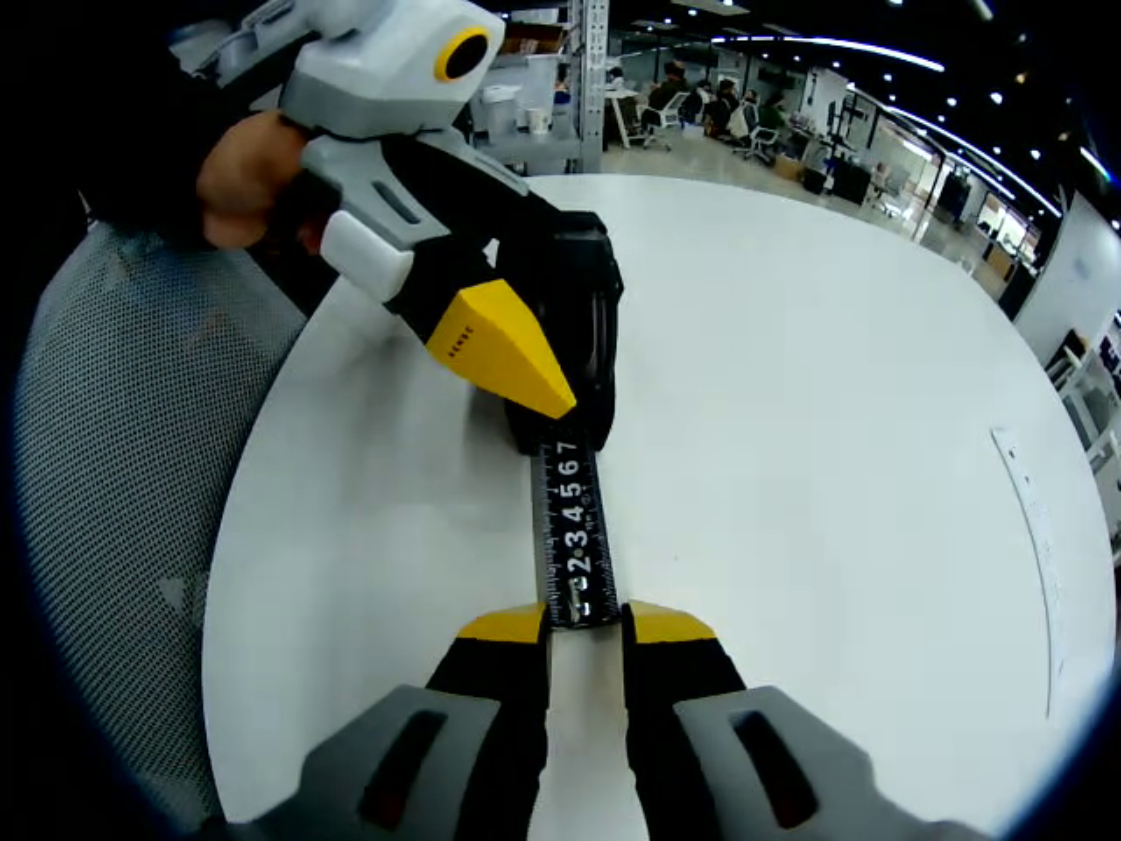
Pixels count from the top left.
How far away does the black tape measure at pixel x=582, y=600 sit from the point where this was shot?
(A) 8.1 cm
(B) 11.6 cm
B
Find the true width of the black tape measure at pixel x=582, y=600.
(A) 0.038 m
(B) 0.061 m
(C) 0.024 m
C
